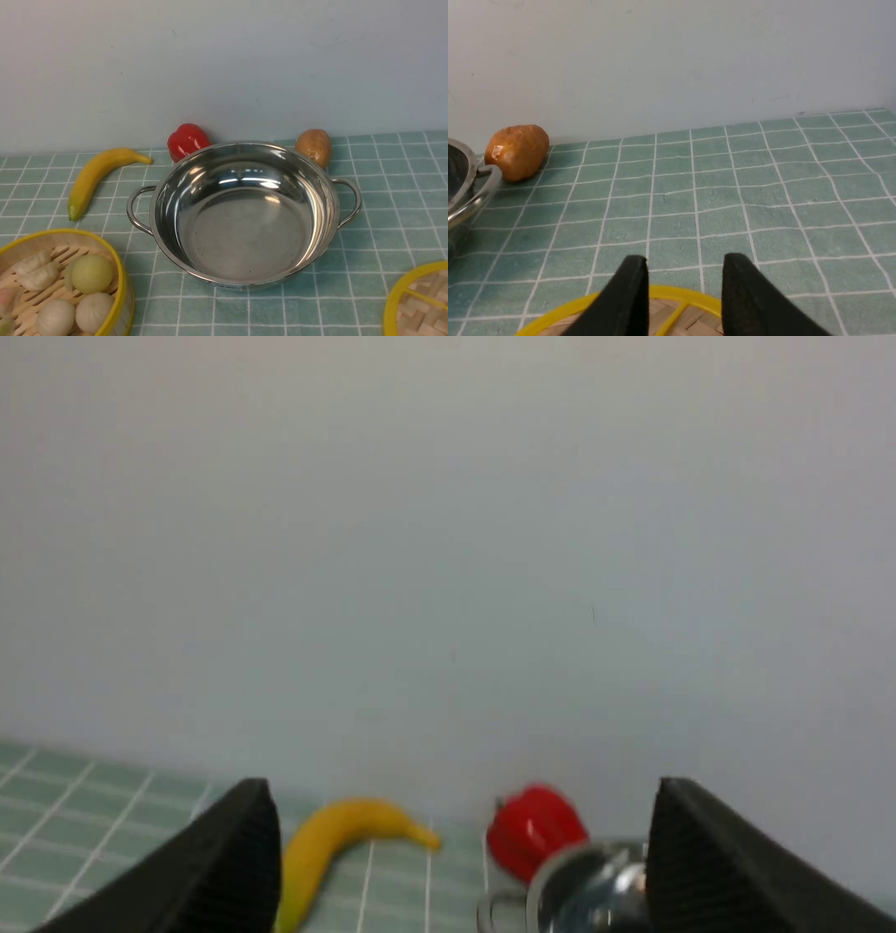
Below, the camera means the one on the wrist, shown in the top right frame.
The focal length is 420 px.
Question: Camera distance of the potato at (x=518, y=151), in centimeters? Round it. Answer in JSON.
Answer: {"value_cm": 46}

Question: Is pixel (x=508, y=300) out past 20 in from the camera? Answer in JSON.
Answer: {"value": false}

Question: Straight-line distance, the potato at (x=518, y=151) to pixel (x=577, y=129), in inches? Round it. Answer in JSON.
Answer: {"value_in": 5}

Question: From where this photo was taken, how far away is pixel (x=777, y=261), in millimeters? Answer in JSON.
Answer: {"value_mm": 332}

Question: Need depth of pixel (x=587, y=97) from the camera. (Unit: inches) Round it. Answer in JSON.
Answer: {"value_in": 21}

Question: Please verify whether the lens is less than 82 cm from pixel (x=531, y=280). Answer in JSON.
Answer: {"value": true}

